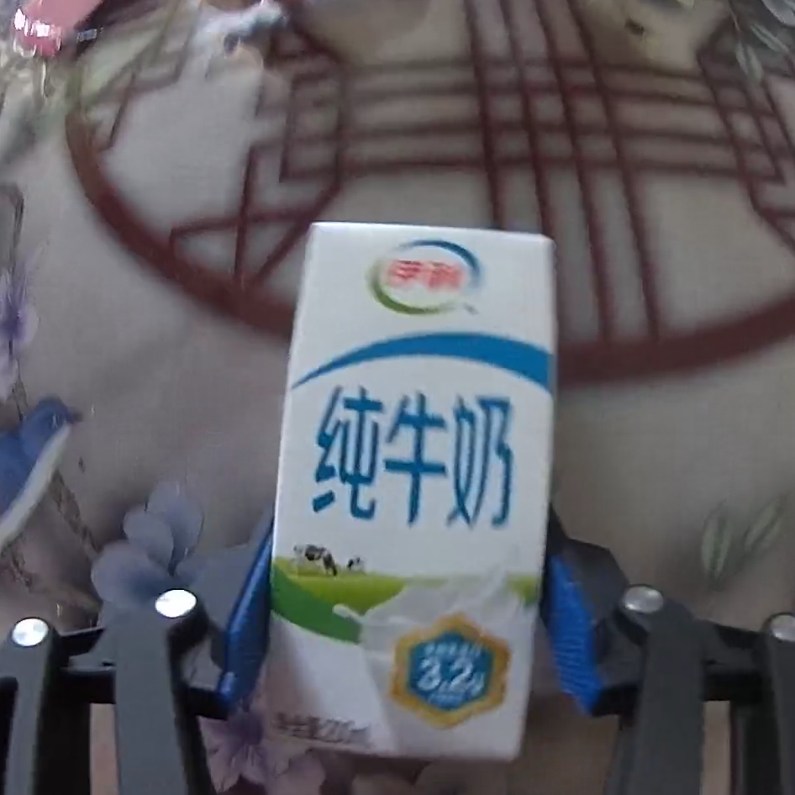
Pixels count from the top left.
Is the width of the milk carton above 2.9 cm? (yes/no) Yes
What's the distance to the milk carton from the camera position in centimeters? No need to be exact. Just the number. 9
